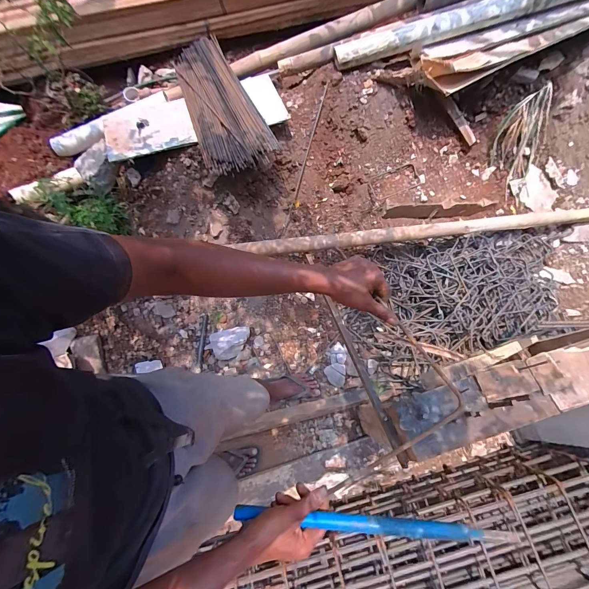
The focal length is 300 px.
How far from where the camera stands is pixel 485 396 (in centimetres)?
64.3

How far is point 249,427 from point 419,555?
0.763 metres

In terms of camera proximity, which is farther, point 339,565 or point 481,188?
point 481,188

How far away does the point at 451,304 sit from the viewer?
4.535 ft

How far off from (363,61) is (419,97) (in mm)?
316

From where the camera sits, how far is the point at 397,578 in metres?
0.876

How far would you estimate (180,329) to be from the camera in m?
1.521

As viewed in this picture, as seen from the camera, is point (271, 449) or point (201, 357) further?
point (201, 357)

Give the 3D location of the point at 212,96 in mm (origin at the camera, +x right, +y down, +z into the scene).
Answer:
(-382, -925, 1405)

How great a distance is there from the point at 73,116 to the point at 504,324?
264.3 cm

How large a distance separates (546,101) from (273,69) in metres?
1.478

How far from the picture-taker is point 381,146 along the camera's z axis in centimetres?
152.2

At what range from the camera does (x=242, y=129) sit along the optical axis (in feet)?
4.372

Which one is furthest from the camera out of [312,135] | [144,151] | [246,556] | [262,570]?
[312,135]

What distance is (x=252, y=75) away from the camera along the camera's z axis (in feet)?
5.411

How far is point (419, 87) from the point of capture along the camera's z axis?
1384mm

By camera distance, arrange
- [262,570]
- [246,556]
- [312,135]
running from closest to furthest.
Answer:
1. [246,556]
2. [262,570]
3. [312,135]

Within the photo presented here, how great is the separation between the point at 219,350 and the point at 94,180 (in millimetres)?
999

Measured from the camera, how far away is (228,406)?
2.448 feet

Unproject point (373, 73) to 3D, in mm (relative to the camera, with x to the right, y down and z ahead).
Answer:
(382, -1071, 1434)

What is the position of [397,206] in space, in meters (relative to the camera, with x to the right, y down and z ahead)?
(0.518, -0.441, 1.489)

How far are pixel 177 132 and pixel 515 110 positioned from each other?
1.717 meters
